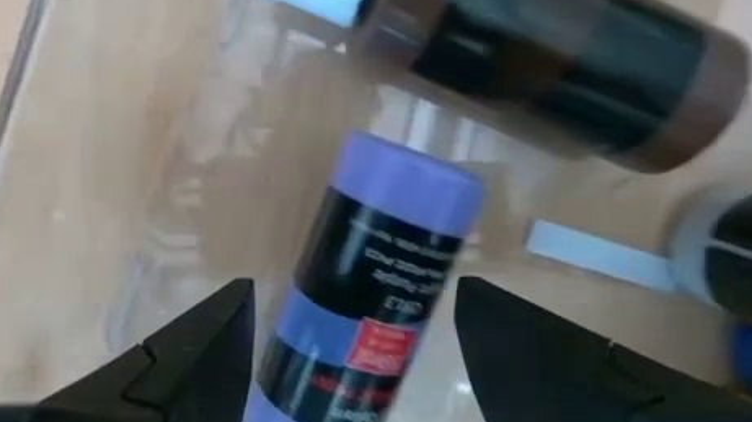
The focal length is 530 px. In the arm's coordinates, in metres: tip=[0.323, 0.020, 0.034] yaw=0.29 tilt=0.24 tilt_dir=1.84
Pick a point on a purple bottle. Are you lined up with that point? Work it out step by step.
Purple bottle: pixel (374, 318)
Going straight down, the gripper lands at: (353, 298)
Offset right in the image ≈ 0.004 m
Offset up in the image ≈ -0.002 m
Image right, in the arm's axes = (cos(yaw), sin(yaw)) = (cos(0.29), sin(0.29)) = (0.958, 0.286)
Image up, in the arm's axes = (-sin(yaw), cos(yaw)) = (-0.286, 0.958)
Move = offset right · image right + offset up · image up = 0.004 · (0.958, 0.286) + (-0.002) · (-0.286, 0.958) = (0.004, -0.001) m
Goal = tip + move = (0.323, 0.020) + (0.004, -0.001) = (0.327, 0.019) m
Distance to move = √(0.004² + (-0.001)²) = 0.004 m
Lined up (within 0.02 m)? 0.004 < 0.02, so yes
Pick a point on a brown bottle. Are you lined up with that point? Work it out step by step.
Brown bottle: pixel (561, 44)
Going straight down, the gripper lands at: (353, 298)
Offset right in the image ≈ 0.038 m
Offset up in the image ≈ 0.049 m
Image right, in the arm's axes = (cos(yaw), sin(yaw)) = (cos(0.29), sin(0.29)) = (0.958, 0.286)
Image up, in the arm's axes = (-sin(yaw), cos(yaw)) = (-0.286, 0.958)
Move = offset right · image right + offset up · image up = 0.038 · (0.958, 0.286) + 0.049 · (-0.286, 0.958) = (0.022, 0.058) m
Goal = tip + move = (0.323, 0.020) + (0.022, 0.058) = (0.345, 0.078) m
Distance to move = √(0.022² + 0.058²) = 0.062 m
Lined up (within 0.02 m)? 0.062 ≥ 0.02, so no
